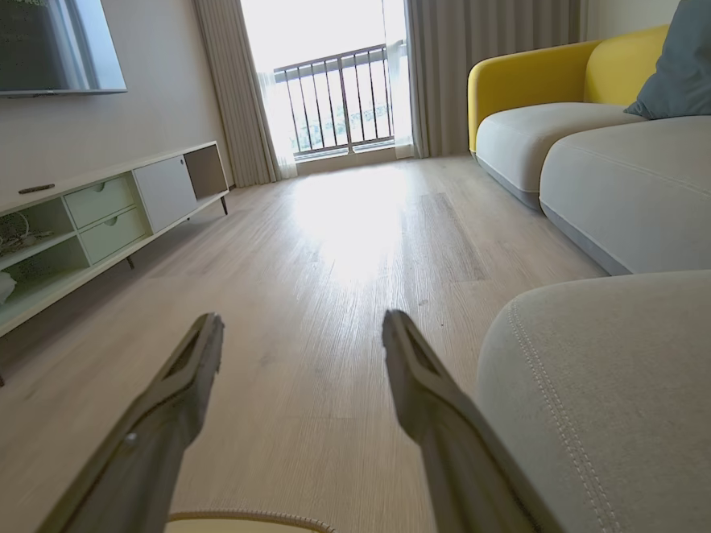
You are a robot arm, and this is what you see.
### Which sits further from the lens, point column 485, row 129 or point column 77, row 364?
point column 485, row 129

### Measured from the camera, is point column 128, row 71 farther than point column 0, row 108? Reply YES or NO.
YES

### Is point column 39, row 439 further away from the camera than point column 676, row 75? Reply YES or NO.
NO

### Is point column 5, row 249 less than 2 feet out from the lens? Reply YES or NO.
NO

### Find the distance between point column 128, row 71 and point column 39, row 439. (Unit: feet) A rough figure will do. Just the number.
7

